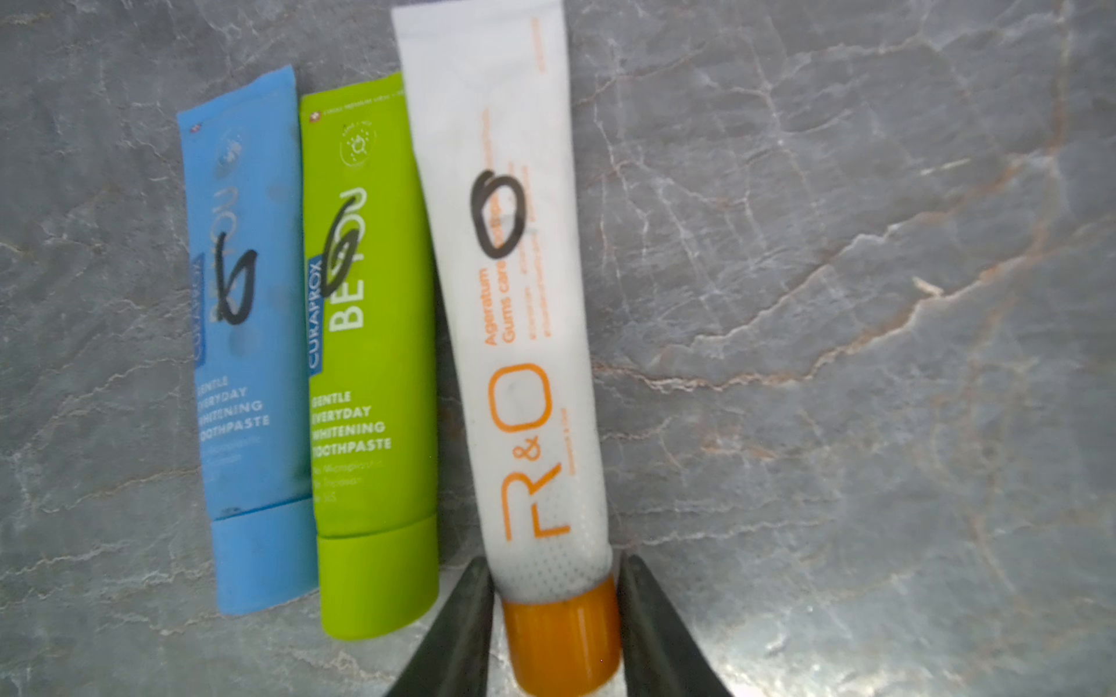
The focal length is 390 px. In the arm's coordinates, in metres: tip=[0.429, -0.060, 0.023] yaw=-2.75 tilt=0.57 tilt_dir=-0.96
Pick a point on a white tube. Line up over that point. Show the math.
White tube: pixel (519, 301)
Spot straight below the gripper: (555, 572)
Offset right in the picture ≈ -0.006 m
Offset up in the picture ≈ 0.060 m
Picture right, in the arm's axes = (cos(yaw), sin(yaw)) = (cos(-2.75), sin(-2.75)) = (-0.924, -0.382)
Picture up, in the arm's axes = (-sin(yaw), cos(yaw)) = (0.382, -0.924)
Move = offset right × picture right + offset up × picture up = -0.006 × (-0.924, -0.382) + 0.060 × (0.382, -0.924) = (0.028, -0.053) m
Target = tip + move = (0.429, -0.060) + (0.028, -0.053) = (0.457, -0.113) m
Length of the move = √(0.028² + (-0.053)²) = 0.060 m
Lined up to begin with (within 0.02 m)? 0.060 ≥ 0.02, so no
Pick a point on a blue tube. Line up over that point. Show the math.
Blue tube: pixel (247, 361)
Spot straight below the gripper: (555, 572)
Offset right in the picture ≈ -0.083 m
Offset up in the picture ≈ 0.048 m
Picture right, in the arm's axes = (cos(yaw), sin(yaw)) = (cos(-2.75), sin(-2.75)) = (-0.924, -0.382)
Picture up, in the arm's axes = (-sin(yaw), cos(yaw)) = (0.382, -0.924)
Move = offset right × picture right + offset up × picture up = -0.083 × (-0.924, -0.382) + 0.048 × (0.382, -0.924) = (0.095, -0.013) m
Target = tip + move = (0.429, -0.060) + (0.095, -0.013) = (0.524, -0.073) m
Length of the move = √(0.095² + (-0.013)²) = 0.096 m
Lined up to begin with (within 0.02 m)? 0.096 ≥ 0.02, so no
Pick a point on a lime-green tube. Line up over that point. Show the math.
Lime-green tube: pixel (369, 361)
Spot straight below the gripper: (555, 572)
Offset right in the picture ≈ -0.047 m
Offset up in the picture ≈ 0.048 m
Picture right, in the arm's axes = (cos(yaw), sin(yaw)) = (cos(-2.75), sin(-2.75)) = (-0.924, -0.382)
Picture up, in the arm's axes = (-sin(yaw), cos(yaw)) = (0.382, -0.924)
Move = offset right × picture right + offset up × picture up = -0.047 × (-0.924, -0.382) + 0.048 × (0.382, -0.924) = (0.062, -0.026) m
Target = tip + move = (0.429, -0.060) + (0.062, -0.026) = (0.491, -0.086) m
Length of the move = √(0.062² + (-0.026)²) = 0.067 m
Lined up to begin with (within 0.02 m)? 0.067 ≥ 0.02, so no
